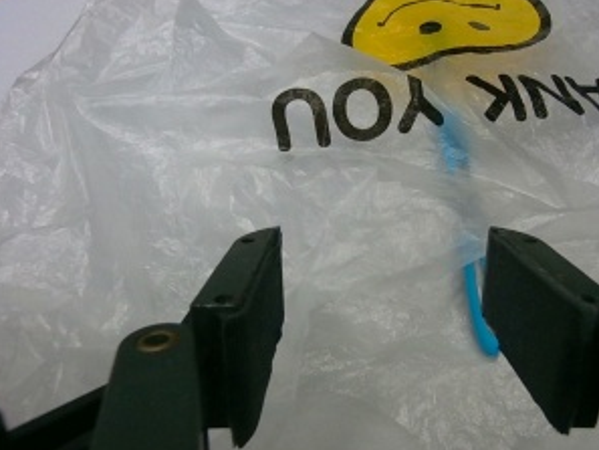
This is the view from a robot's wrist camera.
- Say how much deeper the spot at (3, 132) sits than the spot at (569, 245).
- ~0.067 meters.
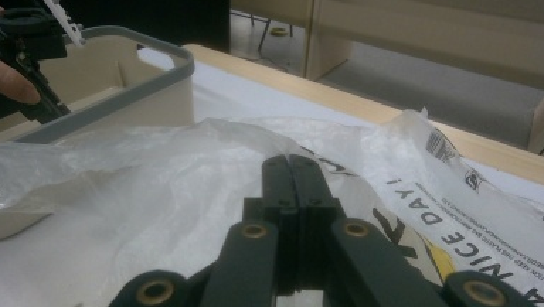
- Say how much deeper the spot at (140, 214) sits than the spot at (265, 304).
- ~0.230 meters.
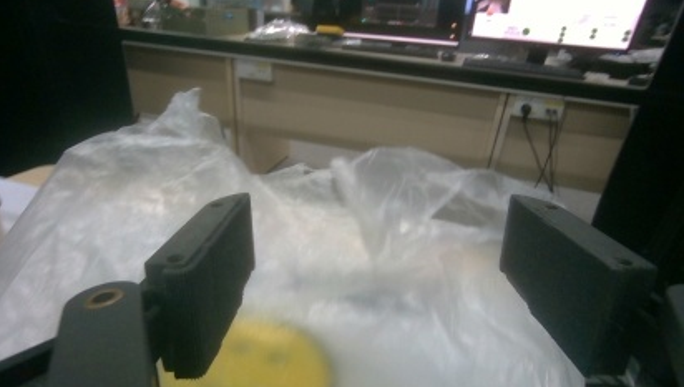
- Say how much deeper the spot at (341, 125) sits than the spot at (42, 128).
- ~0.394 meters.
